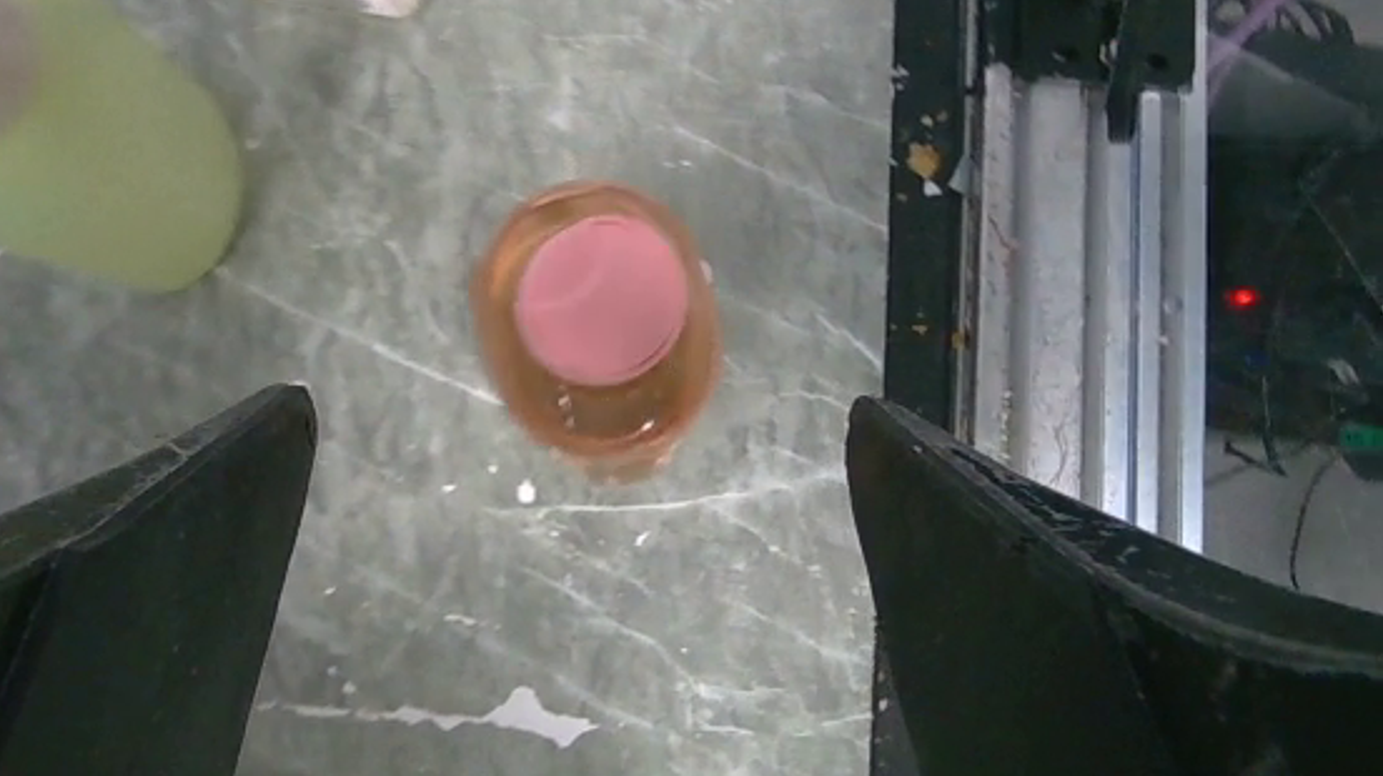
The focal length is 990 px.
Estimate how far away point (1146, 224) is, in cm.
38.2
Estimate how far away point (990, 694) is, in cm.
9.6
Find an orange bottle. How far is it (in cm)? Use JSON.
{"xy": [592, 291], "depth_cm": 17.5}
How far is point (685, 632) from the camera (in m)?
0.365
